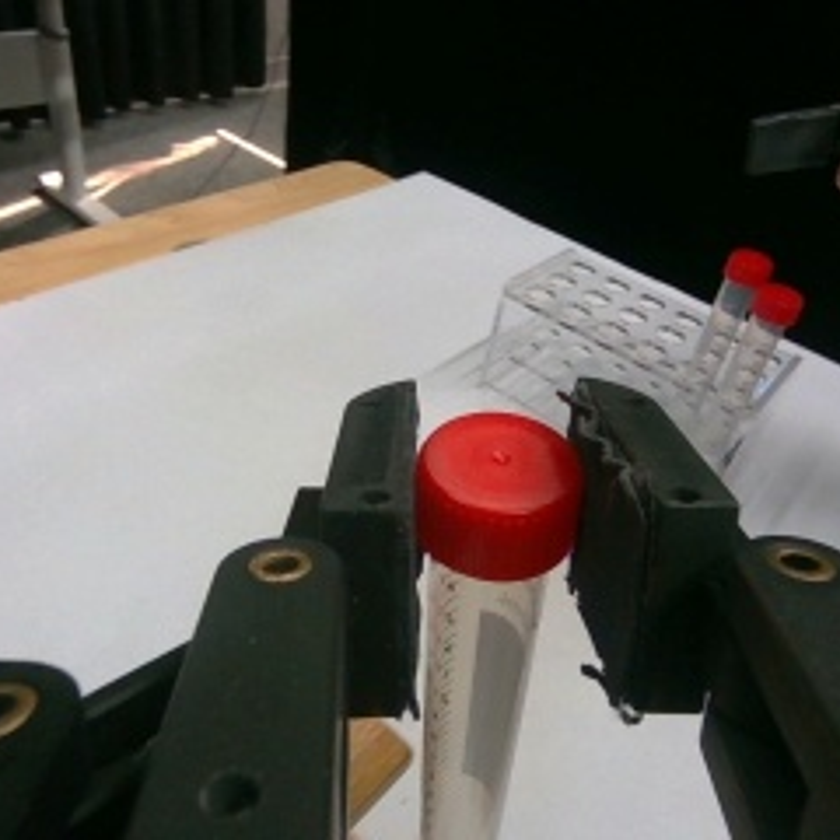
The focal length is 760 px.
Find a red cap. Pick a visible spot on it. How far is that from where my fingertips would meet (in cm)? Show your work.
Where the fingertips would meet: pixel (488, 472), depth ≈ 11.4 cm
Red cap: pixel (498, 481), depth ≈ 8.4 cm
Ahead = object depth - fingertip depth = 8.4 - 11.4 = -3.0 cm
Right of the fingertips ≈ -0.1 cm
Down from the fingertips ≈ -0.1 cm
Distance = sqrt(ahead^2 + right^2 + down^2) = sqrt((-3.0)^2 + (-0.1)^2 + (-0.1)^2) = 3.0 cm
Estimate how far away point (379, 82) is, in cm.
147.3
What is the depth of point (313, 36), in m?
1.520
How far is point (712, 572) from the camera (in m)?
0.073
